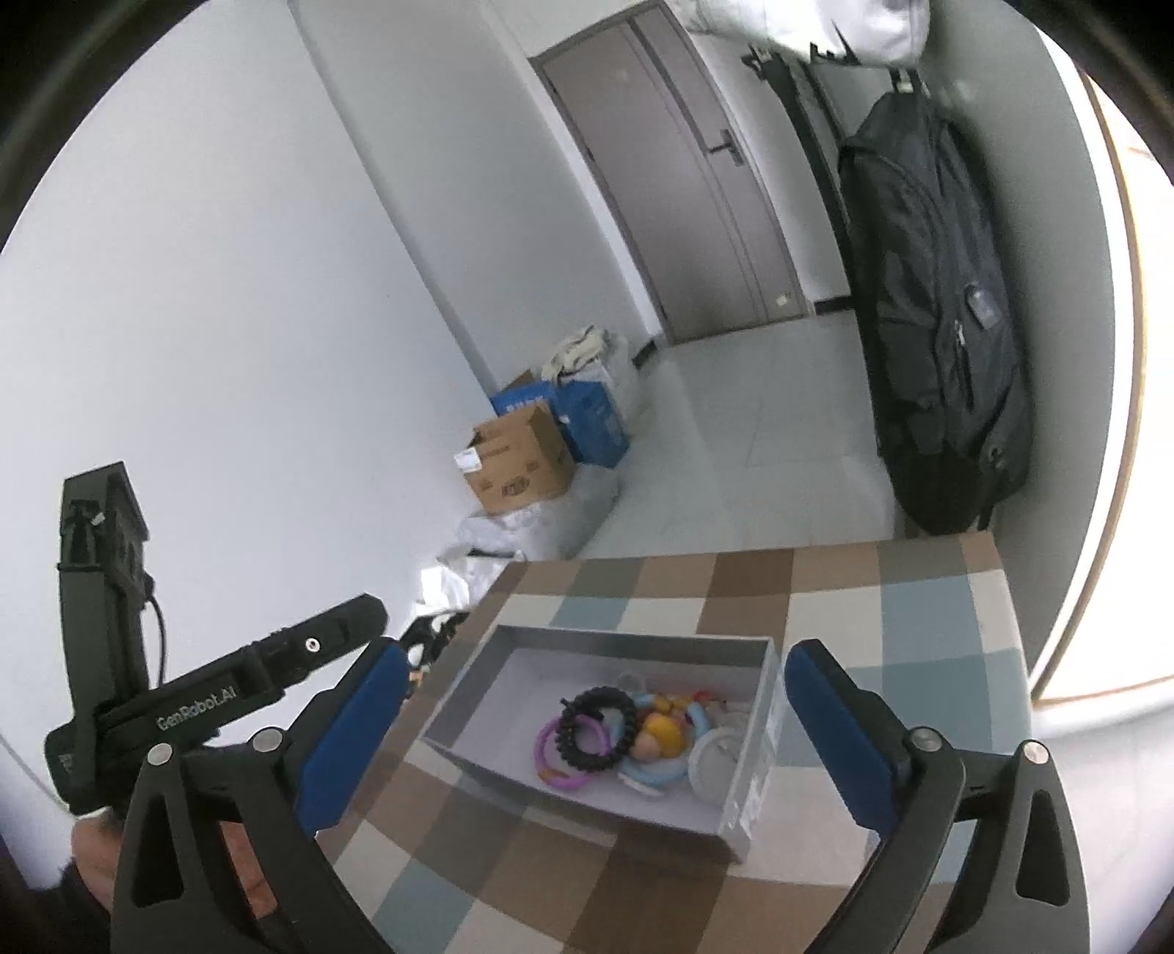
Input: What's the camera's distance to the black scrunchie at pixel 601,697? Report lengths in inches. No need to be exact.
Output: 10 inches
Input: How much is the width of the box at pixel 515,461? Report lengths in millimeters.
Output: 294 millimeters
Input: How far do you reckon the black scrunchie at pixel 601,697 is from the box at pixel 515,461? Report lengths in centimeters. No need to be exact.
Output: 100 centimeters
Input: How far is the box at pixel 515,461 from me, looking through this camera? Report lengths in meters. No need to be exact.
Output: 1.19 meters
